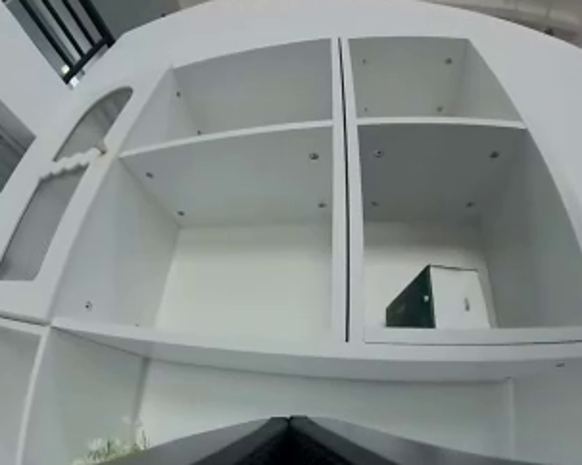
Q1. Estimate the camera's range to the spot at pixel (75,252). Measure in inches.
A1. 15

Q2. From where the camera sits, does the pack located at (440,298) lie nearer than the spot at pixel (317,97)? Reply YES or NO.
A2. YES

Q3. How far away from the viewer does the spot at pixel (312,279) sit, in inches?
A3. 22

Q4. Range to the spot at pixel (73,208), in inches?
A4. 17

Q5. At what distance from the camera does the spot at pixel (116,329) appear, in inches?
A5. 12

